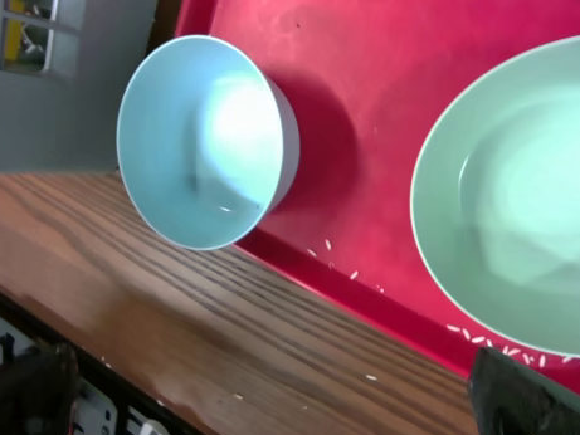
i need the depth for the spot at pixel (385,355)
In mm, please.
250 mm
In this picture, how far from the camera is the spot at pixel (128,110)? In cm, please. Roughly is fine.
25 cm
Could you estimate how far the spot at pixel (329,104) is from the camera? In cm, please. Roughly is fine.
24 cm
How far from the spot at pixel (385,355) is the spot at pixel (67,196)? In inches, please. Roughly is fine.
12 in
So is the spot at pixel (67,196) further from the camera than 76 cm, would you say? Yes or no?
No
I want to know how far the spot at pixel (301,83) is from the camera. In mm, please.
242 mm
